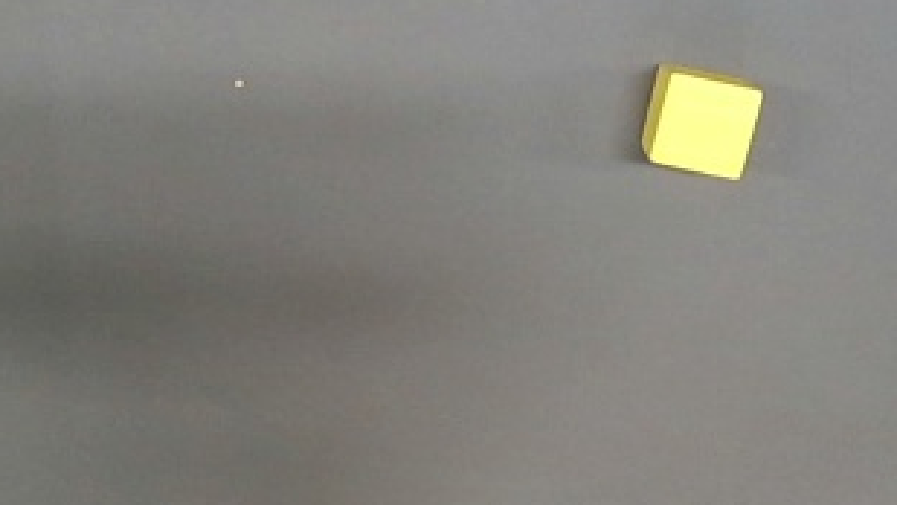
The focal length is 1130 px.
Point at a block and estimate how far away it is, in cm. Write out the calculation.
Location: (701, 120)
Edges: (648, 110), (752, 134)
Size in the image = √((752 - 648)² + (134 - 110)²) = 107 px
True size ≈ 5.6 cm
Depth = focal length × true size / size in the image = 1130 × 5.6 / 107 = 59.1 cm
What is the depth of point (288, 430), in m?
0.691
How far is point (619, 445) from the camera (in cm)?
68.8
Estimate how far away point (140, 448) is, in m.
0.697
